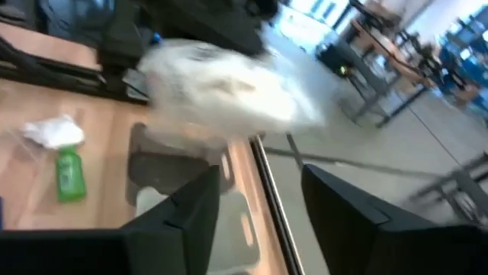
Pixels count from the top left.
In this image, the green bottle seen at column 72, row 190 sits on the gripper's left.
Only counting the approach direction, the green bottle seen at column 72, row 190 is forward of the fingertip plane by 23.8 cm.
